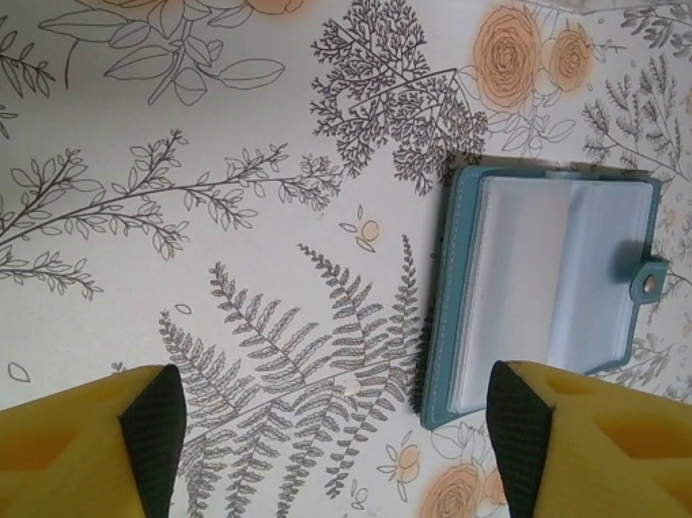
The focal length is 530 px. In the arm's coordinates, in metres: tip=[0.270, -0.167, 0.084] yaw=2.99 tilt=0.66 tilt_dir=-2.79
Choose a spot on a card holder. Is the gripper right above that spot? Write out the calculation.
Card holder: pixel (547, 265)
Going straight down, the gripper lands at: (196, 282)
Gap right in the picture ≈ 0.151 m
Gap up in the picture ≈ -0.019 m (as if seen from straight overhead; perspective puts the point's pixel above the landing spot)
Picture right, in the arm's axes = (cos(yaw), sin(yaw)) = (cos(2.99), sin(2.99)) = (-0.989, 0.151)
Picture up, in the arm's axes = (-sin(yaw), cos(yaw)) = (-0.151, -0.989)
Move = gap right × picture right + gap up × picture up = 0.151 × (-0.989, 0.151) + (-0.019) × (-0.151, -0.989) = (-0.146, 0.042) m
Target = tip + move = (0.270, -0.167) + (-0.146, 0.042) = (0.124, -0.125) m
Length of the move = √((-0.146)² + 0.042²) = 0.152 m
Lined up (within 0.02 m)? 0.152 ≥ 0.02, so no
